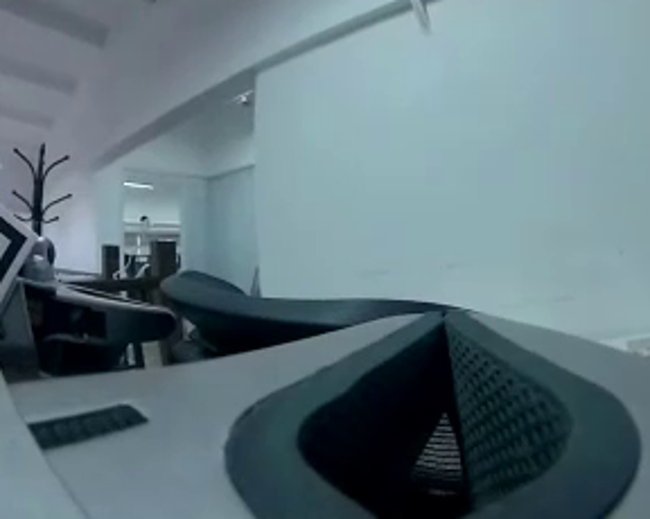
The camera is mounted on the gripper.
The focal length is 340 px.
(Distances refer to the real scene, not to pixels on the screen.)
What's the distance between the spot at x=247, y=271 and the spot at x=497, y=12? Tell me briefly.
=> 4.56 metres
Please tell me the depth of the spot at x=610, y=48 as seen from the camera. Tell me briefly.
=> Depth: 0.68 metres.
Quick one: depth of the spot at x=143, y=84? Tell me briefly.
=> Maybe 2.78 metres.
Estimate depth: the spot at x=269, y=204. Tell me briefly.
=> The camera is 1.76 metres from the spot at x=269, y=204.
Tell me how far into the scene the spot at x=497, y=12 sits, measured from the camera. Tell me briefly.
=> 0.91 metres or so.
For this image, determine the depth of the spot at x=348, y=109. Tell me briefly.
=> Its depth is about 1.40 metres.
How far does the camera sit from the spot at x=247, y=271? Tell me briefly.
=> Roughly 5.02 metres from the viewpoint.
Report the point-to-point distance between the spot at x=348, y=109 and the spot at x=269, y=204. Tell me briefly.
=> I get 0.63 metres.
